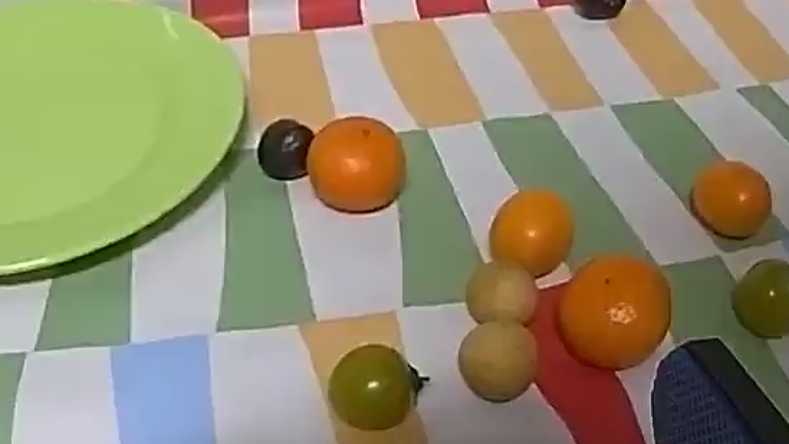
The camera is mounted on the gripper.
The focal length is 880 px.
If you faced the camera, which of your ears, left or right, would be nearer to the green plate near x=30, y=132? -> right
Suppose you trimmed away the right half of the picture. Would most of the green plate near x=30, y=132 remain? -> yes
